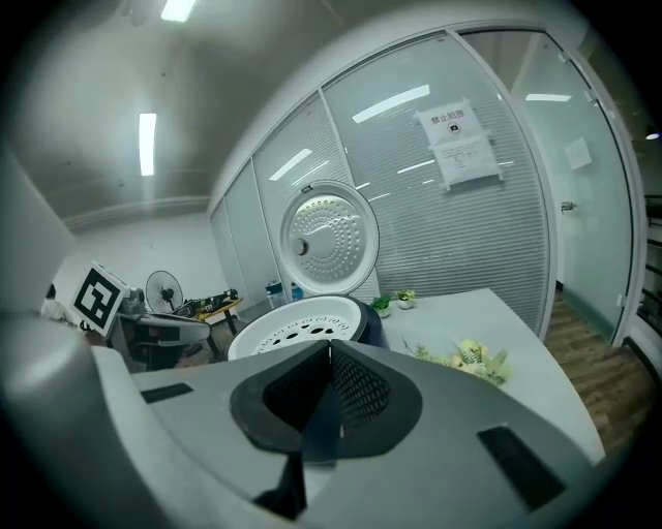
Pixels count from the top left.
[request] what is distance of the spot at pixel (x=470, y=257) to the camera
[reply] 0.674 meters
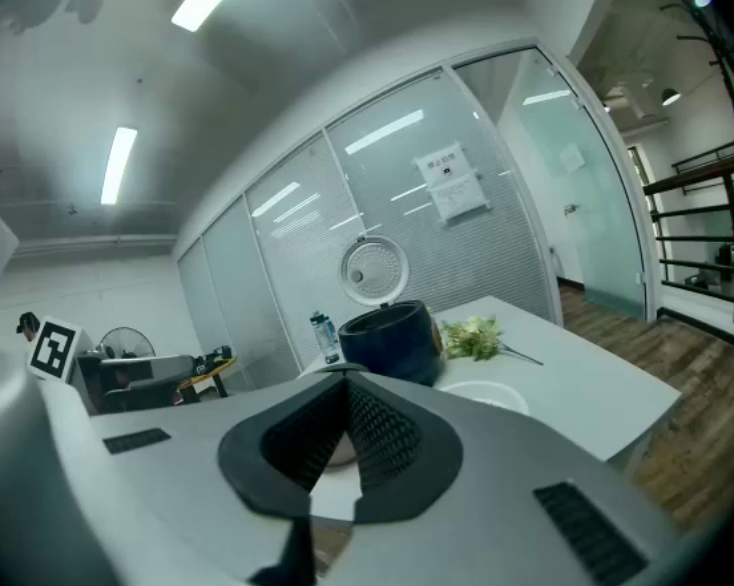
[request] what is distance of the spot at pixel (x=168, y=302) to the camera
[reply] 2.255 meters
